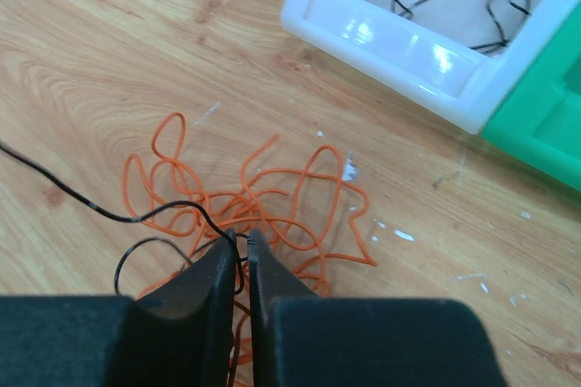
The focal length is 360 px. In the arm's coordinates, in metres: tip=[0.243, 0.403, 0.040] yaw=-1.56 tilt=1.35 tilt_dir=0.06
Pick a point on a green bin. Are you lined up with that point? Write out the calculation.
Green bin: at (556, 137)
Where the gripper would land if lowered straight down: (257, 259)
Gap right in the picture ~ 0.122 m
Gap up in the picture ~ 0.030 m
Picture right, in the arm's axes = (cos(yaw), sin(yaw)) = (cos(-1.56), sin(-1.56)) = (0.011, -1.000)
Picture up, in the arm's axes = (-sin(yaw), cos(yaw)) = (1.000, 0.011)
Move = gap right * picture right + gap up * picture up = 0.122 * (0.011, -1.000) + 0.030 * (1.000, 0.011) = (0.031, -0.122) m
Goal = tip + move = (0.243, 0.403) + (0.031, -0.122) = (0.274, 0.281) m
Length of the move = sqrt(0.031**2 + (-0.122)**2) = 0.126 m
Lined up (within 0.02 m)? 0.126 >= 0.02, so no
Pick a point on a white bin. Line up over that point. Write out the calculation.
White bin: at (407, 58)
Where the gripper would land if lowered straight down: (257, 259)
Gap right in the picture ~ 0.077 m
Gap up in the picture ~ 0.079 m
Picture right, in the arm's axes = (cos(yaw), sin(yaw)) = (cos(-1.56), sin(-1.56)) = (0.011, -1.000)
Picture up, in the arm's axes = (-sin(yaw), cos(yaw)) = (1.000, 0.011)
Move = gap right * picture right + gap up * picture up = 0.077 * (0.011, -1.000) + 0.079 * (1.000, 0.011) = (0.080, -0.076) m
Goal = tip + move = (0.243, 0.403) + (0.080, -0.076) = (0.323, 0.327) m
Length of the move = sqrt(0.080**2 + (-0.076)**2) = 0.110 m
Lined up already (within 0.02 m)? 0.110 >= 0.02, so no
